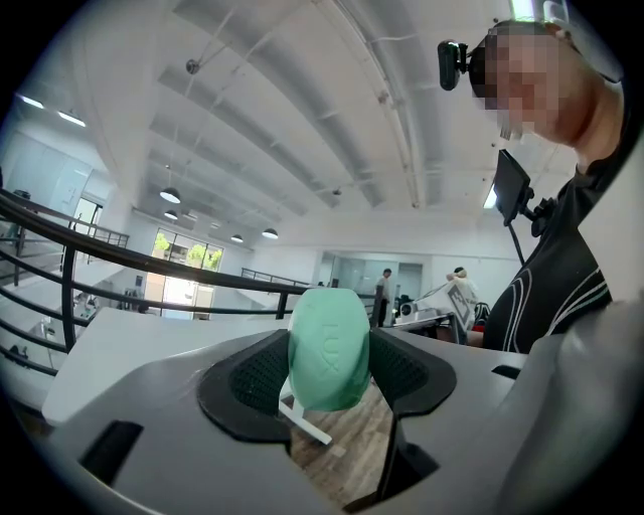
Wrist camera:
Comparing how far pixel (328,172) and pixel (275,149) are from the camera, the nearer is pixel (275,149).
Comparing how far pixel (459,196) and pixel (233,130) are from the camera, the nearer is pixel (233,130).
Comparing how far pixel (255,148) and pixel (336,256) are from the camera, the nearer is pixel (255,148).
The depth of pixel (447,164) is 2.41 m.
